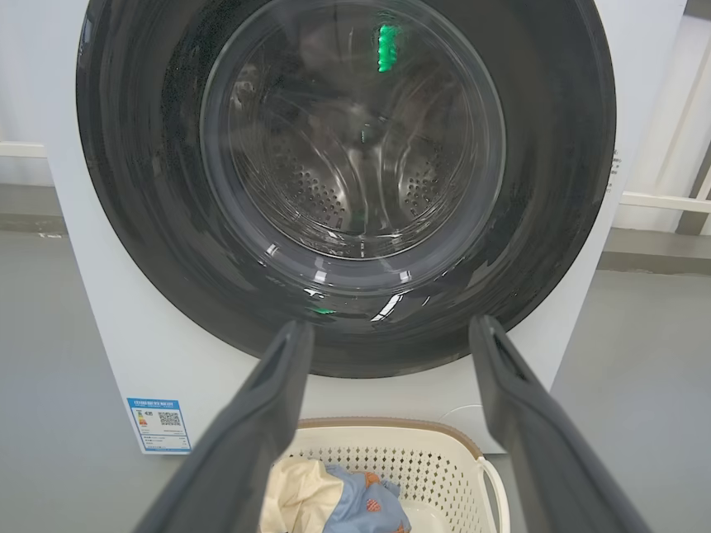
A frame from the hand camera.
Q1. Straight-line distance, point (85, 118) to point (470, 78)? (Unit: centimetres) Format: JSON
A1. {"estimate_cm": 33.6}

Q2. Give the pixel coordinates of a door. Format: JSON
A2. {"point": [561, 136]}

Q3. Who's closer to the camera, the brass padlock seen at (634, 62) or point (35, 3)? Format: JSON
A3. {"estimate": null}

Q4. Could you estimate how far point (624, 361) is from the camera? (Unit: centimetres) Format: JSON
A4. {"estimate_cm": 82.4}

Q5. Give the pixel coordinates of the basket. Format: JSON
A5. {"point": [404, 457]}

